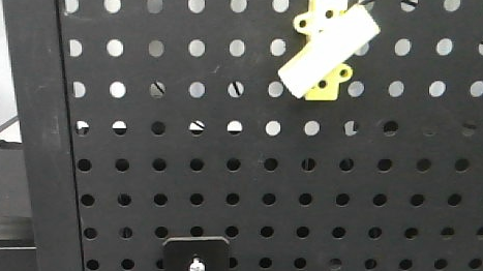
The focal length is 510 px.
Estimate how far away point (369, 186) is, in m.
0.217
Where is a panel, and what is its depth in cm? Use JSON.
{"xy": [394, 236], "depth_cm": 22.5}
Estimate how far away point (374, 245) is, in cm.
22.7
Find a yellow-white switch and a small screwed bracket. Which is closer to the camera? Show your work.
Yellow-white switch: at (324, 44), depth ~ 18.0 cm
Small screwed bracket: at (197, 262), depth ~ 22.9 cm
Compare the depths: 18.0 < 22.9
Closer to the camera: yellow-white switch
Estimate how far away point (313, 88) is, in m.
0.193
